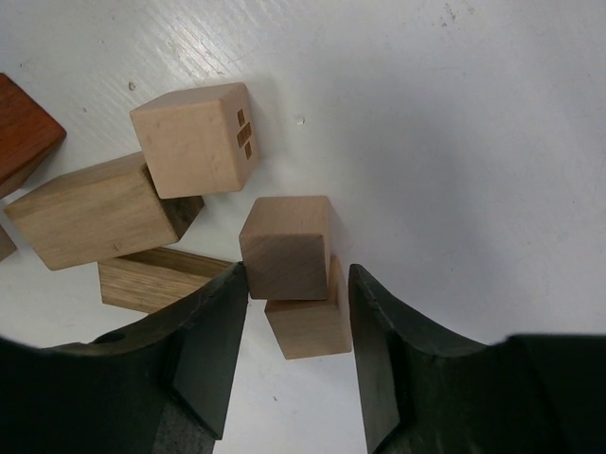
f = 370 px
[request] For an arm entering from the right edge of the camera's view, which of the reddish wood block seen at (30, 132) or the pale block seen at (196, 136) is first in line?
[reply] The pale block.
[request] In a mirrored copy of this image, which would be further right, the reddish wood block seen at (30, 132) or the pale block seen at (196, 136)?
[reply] The reddish wood block.
